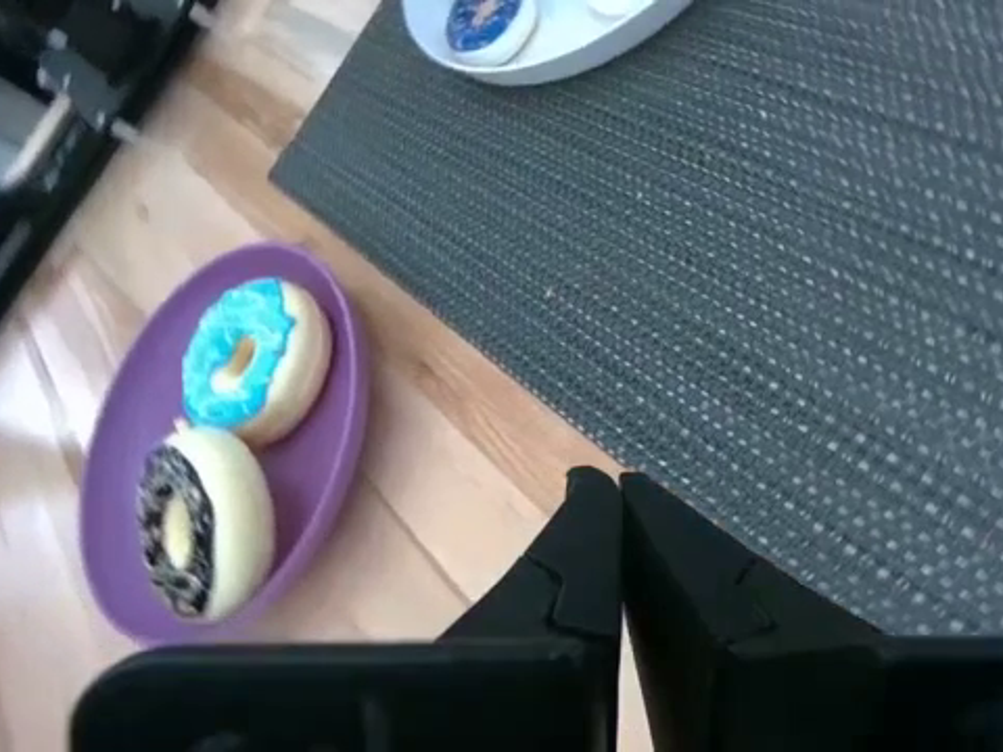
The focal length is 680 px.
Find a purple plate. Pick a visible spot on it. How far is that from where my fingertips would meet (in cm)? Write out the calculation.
Where the fingertips would meet: pixel (621, 497), depth: about 10.9 cm
Purple plate: pixel (310, 460), depth: about 30.8 cm
Forward = object depth - fingertip depth = 30.8 - 10.9 = 19.9 cm
Right of the fingertips: about -12.2 cm
Down from the fingertips: about 1.7 cm
Straight-line distance = sqrt(forward^2 + right^2 + down^2) = sqrt(19.9^2 + (-12.2)^2 + 1.7^2) = 23.4 cm
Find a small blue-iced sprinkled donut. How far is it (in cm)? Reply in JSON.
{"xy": [260, 347], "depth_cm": 30.7}
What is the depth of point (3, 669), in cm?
38.7
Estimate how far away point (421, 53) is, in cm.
37.4
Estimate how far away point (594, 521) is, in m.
0.09
